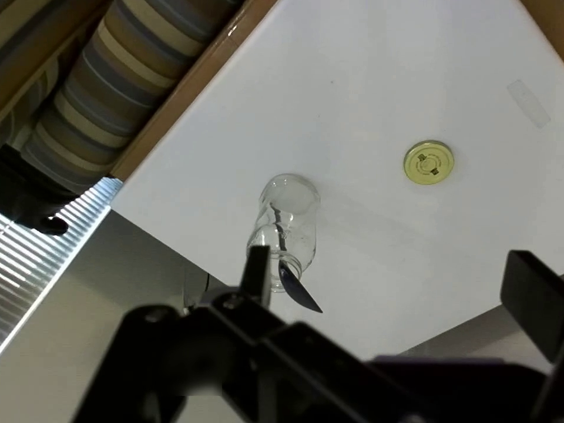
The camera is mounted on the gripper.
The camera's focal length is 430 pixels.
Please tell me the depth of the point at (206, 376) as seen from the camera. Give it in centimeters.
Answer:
About 11.5 centimeters
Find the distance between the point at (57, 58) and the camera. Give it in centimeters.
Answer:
About 64.5 centimeters
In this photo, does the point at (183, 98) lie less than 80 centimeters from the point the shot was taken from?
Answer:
Yes
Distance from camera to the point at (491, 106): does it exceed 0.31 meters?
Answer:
Yes
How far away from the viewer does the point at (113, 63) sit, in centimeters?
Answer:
About 61.7 centimeters
